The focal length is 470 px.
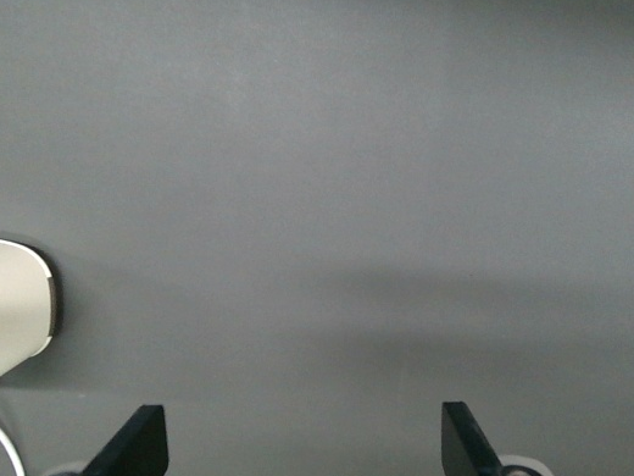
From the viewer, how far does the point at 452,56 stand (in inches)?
18.98

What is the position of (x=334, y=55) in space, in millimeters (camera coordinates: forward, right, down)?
(487, 18, -185)

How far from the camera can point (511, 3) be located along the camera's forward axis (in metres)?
0.47

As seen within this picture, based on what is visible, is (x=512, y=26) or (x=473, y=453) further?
(x=512, y=26)

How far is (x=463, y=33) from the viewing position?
1.568ft

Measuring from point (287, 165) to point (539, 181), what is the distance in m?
0.27

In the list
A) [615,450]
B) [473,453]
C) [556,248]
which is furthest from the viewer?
[615,450]

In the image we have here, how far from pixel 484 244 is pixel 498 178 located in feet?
0.24

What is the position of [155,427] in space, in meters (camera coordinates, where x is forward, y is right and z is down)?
(0.143, -0.049, 0.058)

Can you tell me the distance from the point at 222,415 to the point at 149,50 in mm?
414

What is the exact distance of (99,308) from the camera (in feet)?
1.79

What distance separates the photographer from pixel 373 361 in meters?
0.54

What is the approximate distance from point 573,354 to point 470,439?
0.49m

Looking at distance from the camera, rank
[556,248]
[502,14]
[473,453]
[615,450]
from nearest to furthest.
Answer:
[473,453] → [502,14] → [556,248] → [615,450]

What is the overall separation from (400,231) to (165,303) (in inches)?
10.92

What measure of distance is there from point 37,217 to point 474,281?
1.607 ft

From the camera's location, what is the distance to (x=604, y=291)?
0.52 m

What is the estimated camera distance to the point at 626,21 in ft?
1.54

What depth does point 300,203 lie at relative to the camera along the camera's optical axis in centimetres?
51.5

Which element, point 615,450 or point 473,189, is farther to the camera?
point 615,450

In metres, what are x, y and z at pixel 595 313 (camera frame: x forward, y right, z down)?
(0.523, 0.319, 0.086)

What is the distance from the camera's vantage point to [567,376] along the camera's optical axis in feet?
1.76

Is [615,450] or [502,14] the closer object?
[502,14]
